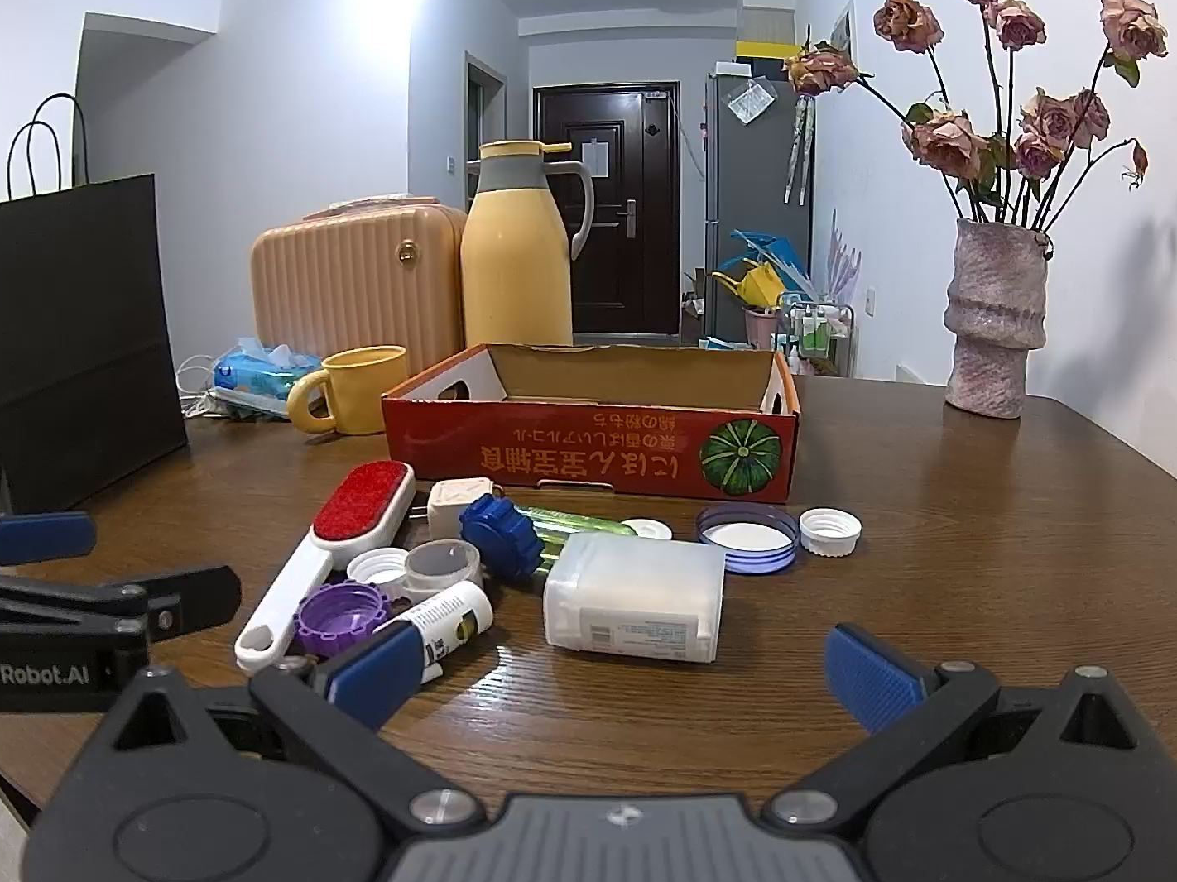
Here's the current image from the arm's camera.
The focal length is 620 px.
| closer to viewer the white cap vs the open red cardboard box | The white cap |
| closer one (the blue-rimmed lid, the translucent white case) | The translucent white case |
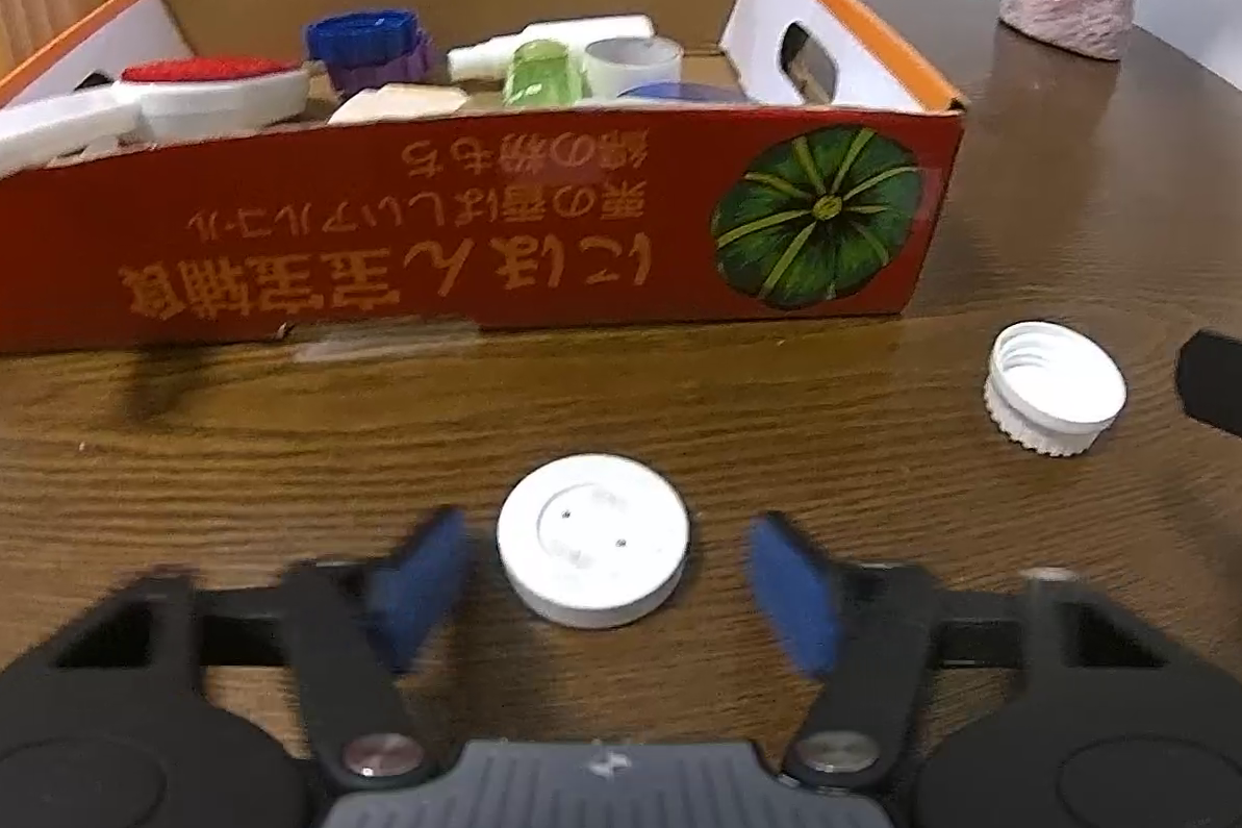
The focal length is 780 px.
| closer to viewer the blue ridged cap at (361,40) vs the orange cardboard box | The orange cardboard box |
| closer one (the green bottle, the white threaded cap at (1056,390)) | The white threaded cap |
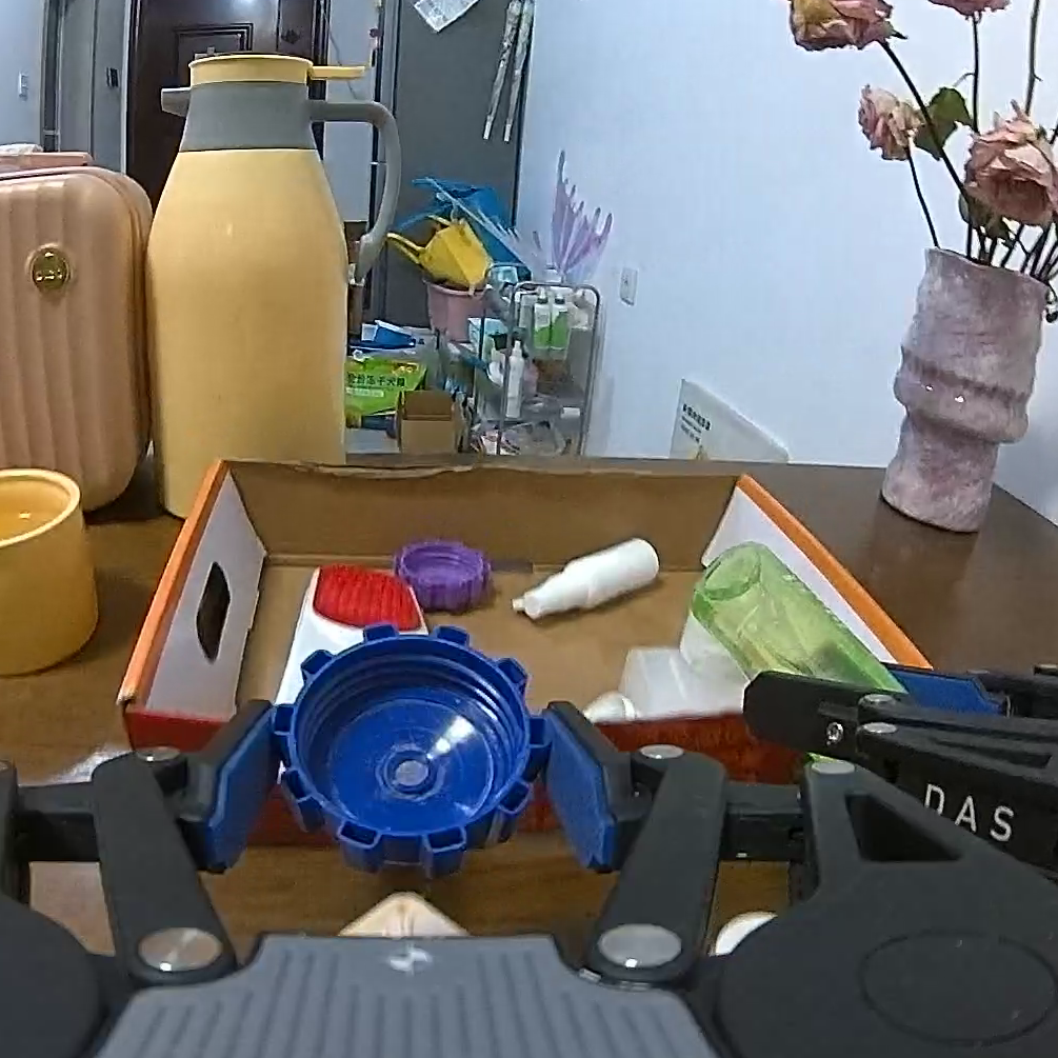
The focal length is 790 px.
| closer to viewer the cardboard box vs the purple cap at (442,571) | The cardboard box |
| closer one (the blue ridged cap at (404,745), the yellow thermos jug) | The blue ridged cap |
